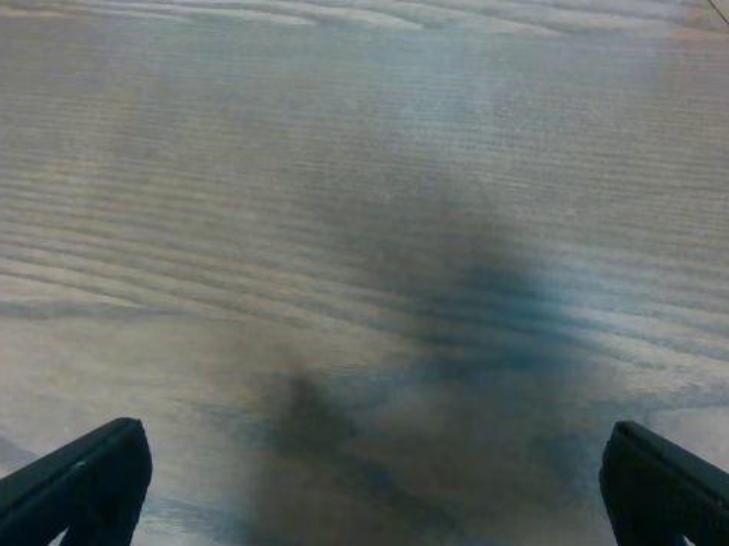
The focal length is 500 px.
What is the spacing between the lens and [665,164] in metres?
0.21

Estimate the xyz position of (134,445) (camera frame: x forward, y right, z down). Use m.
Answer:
(0.092, -0.043, 0.032)

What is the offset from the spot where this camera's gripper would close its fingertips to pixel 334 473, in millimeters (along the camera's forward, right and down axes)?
(73, -10, 35)

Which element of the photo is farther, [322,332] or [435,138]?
[435,138]

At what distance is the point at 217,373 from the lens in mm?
189

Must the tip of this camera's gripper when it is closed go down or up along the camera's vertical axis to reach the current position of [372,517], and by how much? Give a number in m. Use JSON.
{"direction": "down", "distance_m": 0.047}

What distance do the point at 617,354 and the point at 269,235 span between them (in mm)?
146

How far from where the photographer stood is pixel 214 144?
24.2 centimetres

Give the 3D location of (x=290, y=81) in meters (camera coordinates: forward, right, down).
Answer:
(0.258, -0.038, -0.100)

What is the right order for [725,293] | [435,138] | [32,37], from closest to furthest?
[725,293], [435,138], [32,37]

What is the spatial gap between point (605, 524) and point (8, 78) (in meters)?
0.36

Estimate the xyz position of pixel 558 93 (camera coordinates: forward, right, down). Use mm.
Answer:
(239, 95, -88)

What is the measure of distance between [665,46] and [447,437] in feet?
0.74

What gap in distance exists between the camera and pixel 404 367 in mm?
183

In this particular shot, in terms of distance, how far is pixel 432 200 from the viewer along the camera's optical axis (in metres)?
0.22

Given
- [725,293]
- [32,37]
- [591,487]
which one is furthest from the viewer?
[32,37]

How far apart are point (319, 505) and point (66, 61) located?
27.9cm

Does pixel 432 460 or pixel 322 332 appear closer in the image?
pixel 432 460

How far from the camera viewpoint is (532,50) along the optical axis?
0.25 m

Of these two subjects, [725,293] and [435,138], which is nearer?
[725,293]

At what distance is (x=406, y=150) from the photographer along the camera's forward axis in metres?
0.23

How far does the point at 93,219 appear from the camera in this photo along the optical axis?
0.23 metres

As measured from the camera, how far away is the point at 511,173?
0.22 m

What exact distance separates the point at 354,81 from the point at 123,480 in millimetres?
218

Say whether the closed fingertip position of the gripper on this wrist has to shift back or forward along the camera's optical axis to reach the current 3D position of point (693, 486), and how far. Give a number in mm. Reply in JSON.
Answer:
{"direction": "back", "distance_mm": 26}

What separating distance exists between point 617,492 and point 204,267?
172mm

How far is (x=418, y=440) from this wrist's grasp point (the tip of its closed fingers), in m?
0.08
